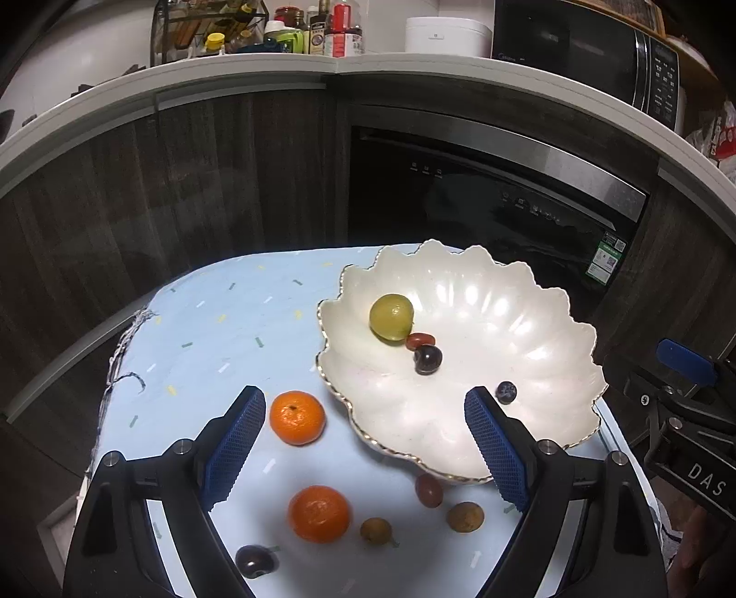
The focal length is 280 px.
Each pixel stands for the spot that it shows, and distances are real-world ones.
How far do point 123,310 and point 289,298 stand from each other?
0.352 meters

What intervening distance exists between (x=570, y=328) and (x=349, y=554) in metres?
0.307

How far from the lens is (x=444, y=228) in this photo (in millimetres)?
528

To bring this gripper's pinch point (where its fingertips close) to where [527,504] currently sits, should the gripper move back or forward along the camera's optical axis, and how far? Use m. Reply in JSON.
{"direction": "back", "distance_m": 0.079}

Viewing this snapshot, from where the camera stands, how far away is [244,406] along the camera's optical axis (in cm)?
9.0

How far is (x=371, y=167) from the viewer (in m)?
0.560

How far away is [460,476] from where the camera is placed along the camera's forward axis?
0.451 ft

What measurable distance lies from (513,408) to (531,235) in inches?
12.51

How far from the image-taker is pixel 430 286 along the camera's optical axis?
1.107 ft

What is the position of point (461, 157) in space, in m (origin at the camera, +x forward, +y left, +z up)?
(0.421, -0.177, 0.275)

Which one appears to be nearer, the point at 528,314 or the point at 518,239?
the point at 528,314

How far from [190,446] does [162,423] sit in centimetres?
21.2

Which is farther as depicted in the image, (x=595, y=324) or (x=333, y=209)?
(x=333, y=209)

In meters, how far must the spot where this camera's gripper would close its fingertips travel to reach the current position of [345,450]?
0.119

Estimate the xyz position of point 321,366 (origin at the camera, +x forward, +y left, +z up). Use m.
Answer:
(0.199, 0.029, -0.039)

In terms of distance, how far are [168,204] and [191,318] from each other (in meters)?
0.232

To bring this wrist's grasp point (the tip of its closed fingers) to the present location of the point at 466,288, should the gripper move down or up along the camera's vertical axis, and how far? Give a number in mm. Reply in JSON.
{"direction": "up", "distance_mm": 66}

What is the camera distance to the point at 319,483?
0.193m

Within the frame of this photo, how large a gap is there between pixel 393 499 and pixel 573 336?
9.72 inches

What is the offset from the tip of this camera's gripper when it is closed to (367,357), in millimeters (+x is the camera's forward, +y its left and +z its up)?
(144, -6, -9)

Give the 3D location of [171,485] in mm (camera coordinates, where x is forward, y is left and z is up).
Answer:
(50, 49, -45)

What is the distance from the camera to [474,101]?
0.340 metres

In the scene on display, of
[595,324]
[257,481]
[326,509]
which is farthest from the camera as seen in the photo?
[595,324]

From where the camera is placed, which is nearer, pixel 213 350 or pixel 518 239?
pixel 213 350

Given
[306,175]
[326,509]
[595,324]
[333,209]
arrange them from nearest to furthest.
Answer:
[326,509] → [595,324] → [306,175] → [333,209]

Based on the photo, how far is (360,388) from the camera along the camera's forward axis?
23.9cm

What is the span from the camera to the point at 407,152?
484mm
